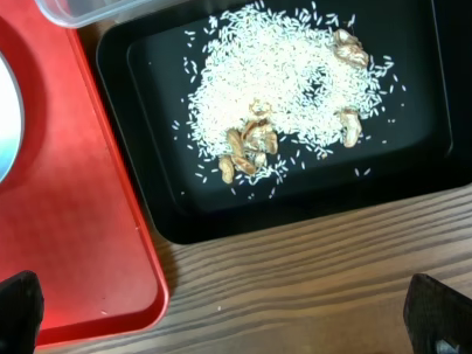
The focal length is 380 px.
The side-to-side move that centers the gripper on the black tray at [411, 5] is 0.144 m to the right.
Along the tool axis, the black tray at [411, 5] sits beyond the tool tip by 0.240 m.
In this camera frame, the fingers aim at the black tray at [411, 5] once they move up.
